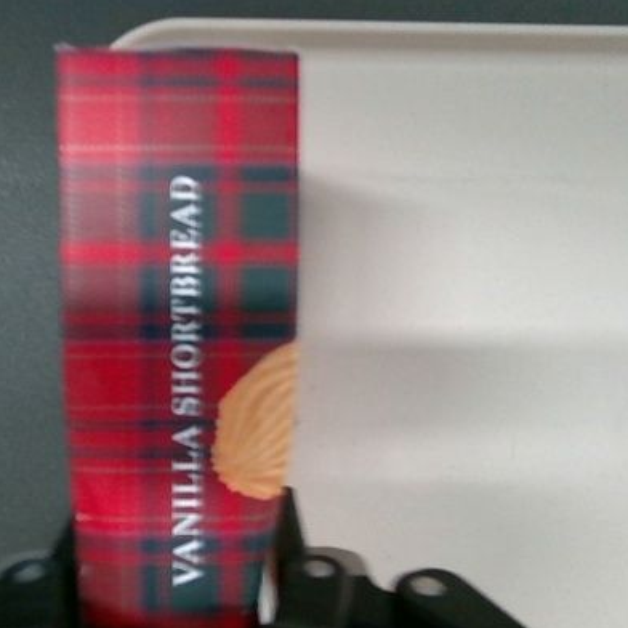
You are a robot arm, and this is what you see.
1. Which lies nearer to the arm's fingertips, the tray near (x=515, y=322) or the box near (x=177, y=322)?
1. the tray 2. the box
2. the box
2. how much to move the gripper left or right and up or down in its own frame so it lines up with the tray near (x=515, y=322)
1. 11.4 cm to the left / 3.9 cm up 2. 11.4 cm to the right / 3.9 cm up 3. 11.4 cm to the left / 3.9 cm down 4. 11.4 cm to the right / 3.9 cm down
2. 11.4 cm to the right / 3.9 cm up
